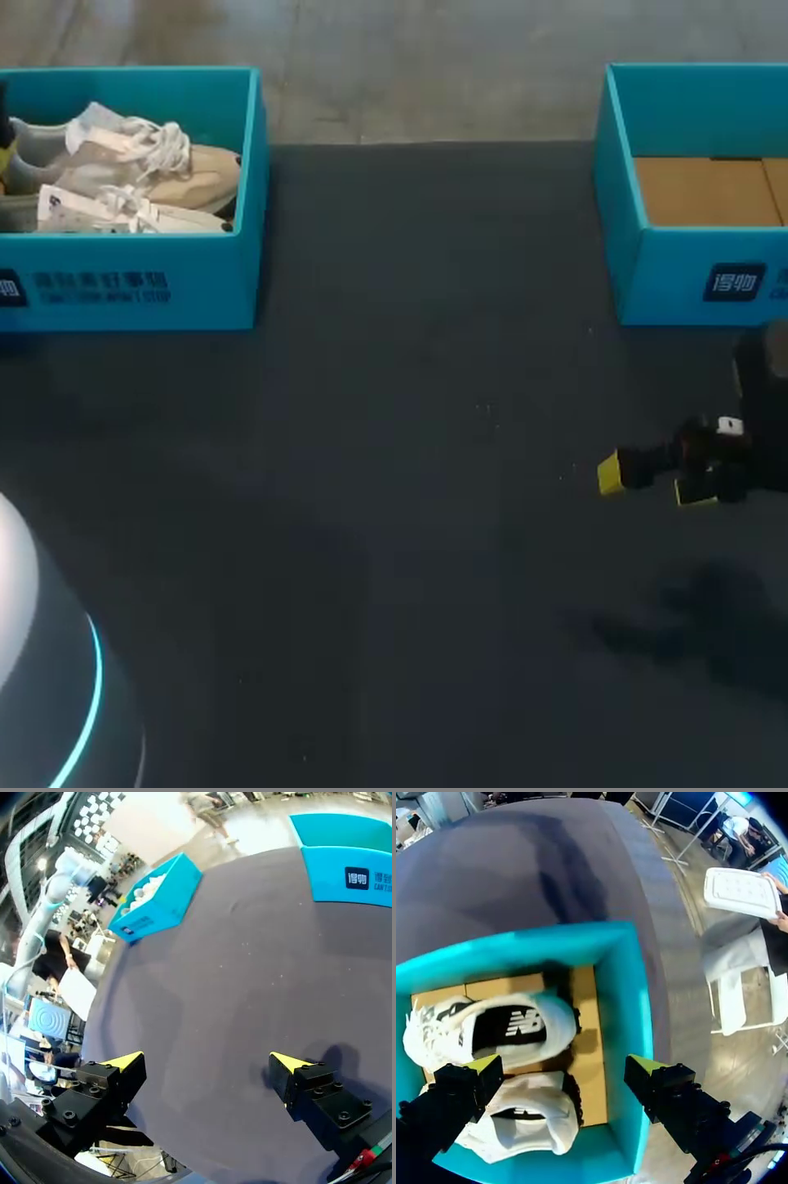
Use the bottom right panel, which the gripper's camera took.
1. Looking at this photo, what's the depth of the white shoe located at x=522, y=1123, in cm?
roughly 17.9 centimeters
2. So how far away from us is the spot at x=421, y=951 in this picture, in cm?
roughly 20.7 centimeters
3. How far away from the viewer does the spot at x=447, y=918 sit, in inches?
roughly 8.8 inches
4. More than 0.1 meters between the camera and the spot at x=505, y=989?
yes
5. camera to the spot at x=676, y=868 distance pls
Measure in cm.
roughly 136.3 centimeters
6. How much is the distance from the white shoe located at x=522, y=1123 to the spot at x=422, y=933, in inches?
roughly 15.7 inches
